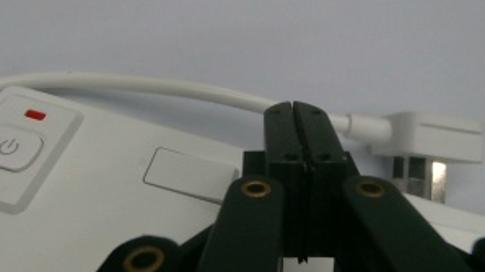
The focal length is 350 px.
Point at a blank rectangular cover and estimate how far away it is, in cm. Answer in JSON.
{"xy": [186, 175], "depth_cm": 11.7}
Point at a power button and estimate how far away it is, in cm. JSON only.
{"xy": [7, 147], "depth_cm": 11.2}
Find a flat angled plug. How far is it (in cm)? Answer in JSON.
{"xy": [432, 139], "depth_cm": 13.2}
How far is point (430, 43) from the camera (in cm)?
21.8
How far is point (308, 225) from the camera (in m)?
0.078
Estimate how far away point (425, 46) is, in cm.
21.5
